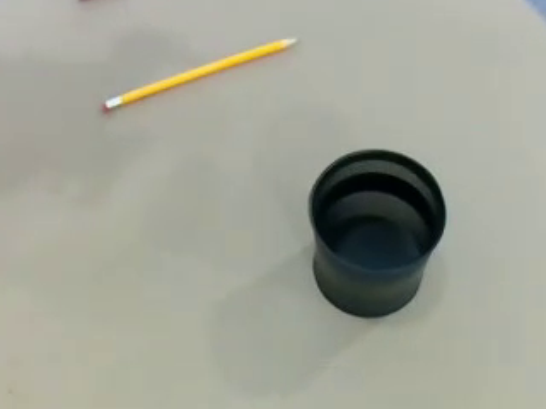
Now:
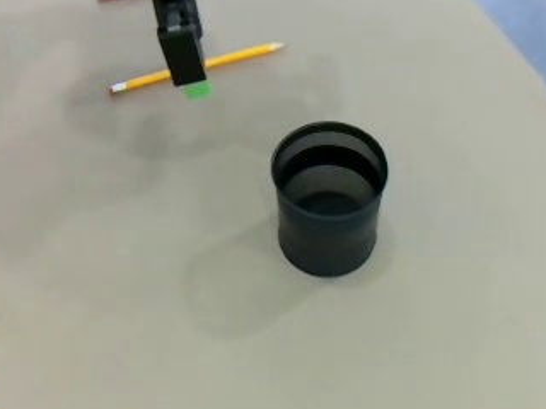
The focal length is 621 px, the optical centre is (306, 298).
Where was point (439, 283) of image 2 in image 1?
[495, 314]
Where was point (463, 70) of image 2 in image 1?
[499, 59]
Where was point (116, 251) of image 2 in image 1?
[131, 299]
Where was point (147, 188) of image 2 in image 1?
[158, 221]
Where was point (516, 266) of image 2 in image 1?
out of view
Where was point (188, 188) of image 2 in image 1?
[205, 219]
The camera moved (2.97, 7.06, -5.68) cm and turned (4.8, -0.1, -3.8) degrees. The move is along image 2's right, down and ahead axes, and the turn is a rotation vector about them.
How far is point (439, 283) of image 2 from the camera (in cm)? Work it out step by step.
Same point in image 1: (495, 314)
Lens distortion: too large to triangulate
Estimated depth: about 50.0 cm
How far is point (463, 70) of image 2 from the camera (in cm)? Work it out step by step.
Same point in image 1: (499, 59)
Lens distortion: too large to triangulate
Estimated depth: about 58.9 cm
